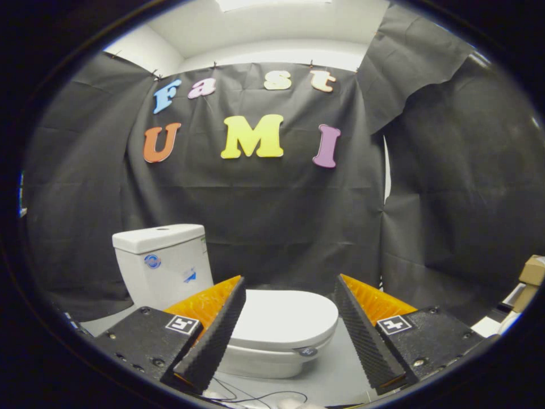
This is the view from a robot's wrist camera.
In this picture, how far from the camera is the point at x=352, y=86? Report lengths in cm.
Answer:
97.0 cm
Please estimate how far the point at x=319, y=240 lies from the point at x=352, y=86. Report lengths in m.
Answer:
1.310 m
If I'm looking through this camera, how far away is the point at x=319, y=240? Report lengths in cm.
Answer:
111.7 cm
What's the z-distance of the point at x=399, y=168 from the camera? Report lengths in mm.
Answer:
765 mm
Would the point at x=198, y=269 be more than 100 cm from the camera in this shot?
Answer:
no
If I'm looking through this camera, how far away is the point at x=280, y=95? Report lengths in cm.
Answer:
104.1 cm
